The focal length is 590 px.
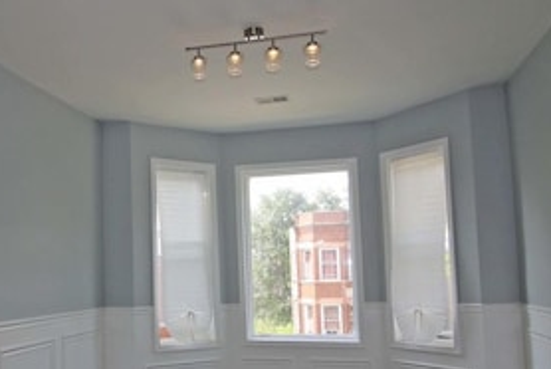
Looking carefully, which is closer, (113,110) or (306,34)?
(306,34)

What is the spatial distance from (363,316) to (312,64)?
9.23 ft

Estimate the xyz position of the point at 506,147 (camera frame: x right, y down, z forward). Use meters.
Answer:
(1.77, -0.26, 4.95)

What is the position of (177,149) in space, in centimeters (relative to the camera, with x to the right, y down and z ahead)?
(-97, -33, 564)

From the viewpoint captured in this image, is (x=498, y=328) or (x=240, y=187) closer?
(x=498, y=328)

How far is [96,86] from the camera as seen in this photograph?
14.1 ft

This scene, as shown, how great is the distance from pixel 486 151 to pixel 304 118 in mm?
1553

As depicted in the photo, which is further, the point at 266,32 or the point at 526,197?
the point at 526,197

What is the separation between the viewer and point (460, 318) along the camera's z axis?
4.96 m

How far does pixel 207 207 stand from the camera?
5769 mm

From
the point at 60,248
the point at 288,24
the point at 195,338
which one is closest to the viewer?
the point at 288,24

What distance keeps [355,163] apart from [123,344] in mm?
2748

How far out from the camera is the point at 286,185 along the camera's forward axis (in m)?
5.89

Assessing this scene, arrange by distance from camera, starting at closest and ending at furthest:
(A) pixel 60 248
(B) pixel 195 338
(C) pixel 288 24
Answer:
(C) pixel 288 24 → (A) pixel 60 248 → (B) pixel 195 338

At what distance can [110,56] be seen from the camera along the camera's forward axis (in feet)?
12.3

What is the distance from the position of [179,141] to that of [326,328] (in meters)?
2.29

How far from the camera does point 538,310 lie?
4.37 m

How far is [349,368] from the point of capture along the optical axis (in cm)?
549

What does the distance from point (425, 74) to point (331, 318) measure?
2.42 meters

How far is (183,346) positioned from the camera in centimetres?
538

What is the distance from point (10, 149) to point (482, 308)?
12.4 ft

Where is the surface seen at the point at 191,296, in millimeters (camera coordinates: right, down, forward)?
(-831, 1090, 5546)
